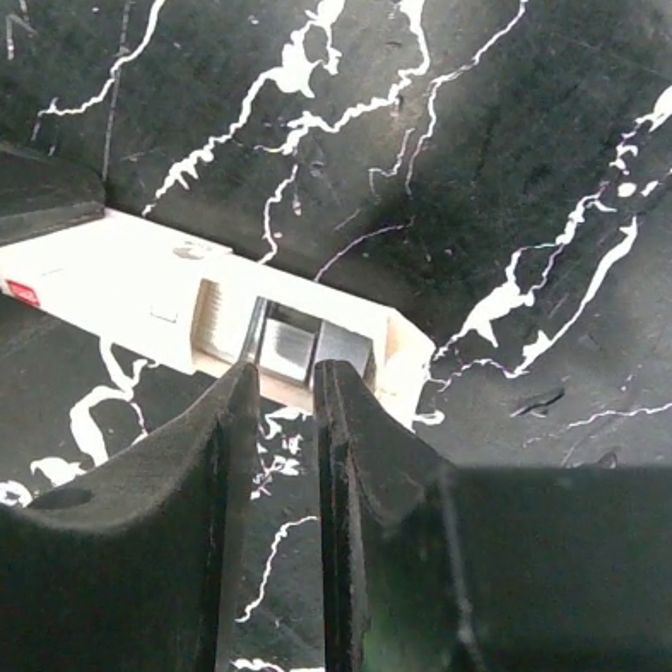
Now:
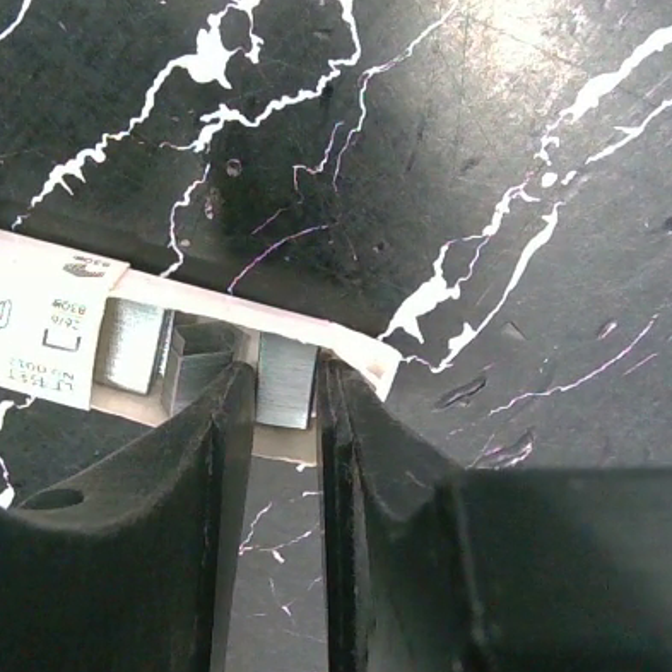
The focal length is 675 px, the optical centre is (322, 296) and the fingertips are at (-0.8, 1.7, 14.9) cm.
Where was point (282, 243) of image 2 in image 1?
[362, 240]
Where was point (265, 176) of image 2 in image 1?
[345, 178]
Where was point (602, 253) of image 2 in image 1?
out of view
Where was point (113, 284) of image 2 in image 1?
[209, 267]
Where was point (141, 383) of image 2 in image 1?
[236, 356]
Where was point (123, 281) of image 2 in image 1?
[218, 264]
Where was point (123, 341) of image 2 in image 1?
[220, 315]
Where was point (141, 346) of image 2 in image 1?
[236, 323]
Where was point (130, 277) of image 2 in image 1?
[226, 262]
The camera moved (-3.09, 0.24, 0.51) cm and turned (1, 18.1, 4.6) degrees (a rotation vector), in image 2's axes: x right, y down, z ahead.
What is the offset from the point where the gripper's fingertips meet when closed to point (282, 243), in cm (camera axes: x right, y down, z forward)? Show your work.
In image 1: (362, 240)
Lens distortion: small
Corrected for the turn = (362, 240) rotated by (-1, -18.1, -4.6) degrees = (141, 256)
Disparity in x = 141 - 282 = -141 px
Pixels from centre = 141 - 322 = -181 px
Depth = (focal length · move right - pixels from centre · move ahead) / disparity = (675 · (-3.09) - (-181) · 0.51) / (-141) = (-2085.75 - (-92.31)) / (-141) = -1993.44 / (-141) = 14.1 cm
Right of the camera = (x - centre x) · depth / focal length = (282 - 322) · 14.1 / 675 = -0.8 cm
Down from the camera = (y - centre y) · depth / focal length = (243 - 296) · 14.1 / 675 = -1.1 cm
Offset = (right, down, depth) - fingertips = (-0.8, -1.1, 14.1) - (-0.8, 1.7, 14.9) = (0.0, -2.8, -0.8) cm
Between the fingers? no
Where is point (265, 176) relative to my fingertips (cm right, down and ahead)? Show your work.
In image 1: (345, 178)
Lens distortion: small
Corrected for the turn = (345, 178) rotated by (-1, -18.1, -4.6) degrees = (117, 193)
Disparity in x = 117 - 265 = -148 px
Pixels from centre = 117 - 322 = -205 px
Depth = (focal length · move right - pixels from centre · move ahead) / disparity = (675 · (-3.09) - (-205) · 0.51) / (-148) = (-2085.75 - (-104.55)) / (-148) = -1981.2 / (-148) = 13.4 cm
Right of the camera = (x - centre x) · depth / focal length = (265 - 322) · 13.4 / 675 = -1.1 cm
Down from the camera = (y - centre y) · depth / focal length = (176 - 296) · 13.4 / 675 = -2.4 cm
Offset = (right, down, depth) - fingertips = (-1.1, -2.4, 13.4) - (-0.8, 1.7, 14.9) = (-0.3, -4.1, -1.5) cm
Between the fingers? no
